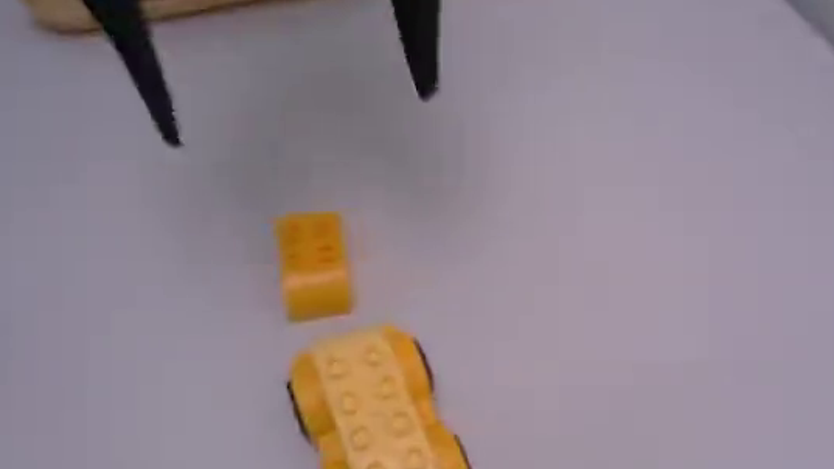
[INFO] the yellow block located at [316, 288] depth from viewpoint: 29.6 cm
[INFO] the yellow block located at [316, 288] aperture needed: 3.2 cm
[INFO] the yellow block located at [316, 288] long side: 5.5 cm
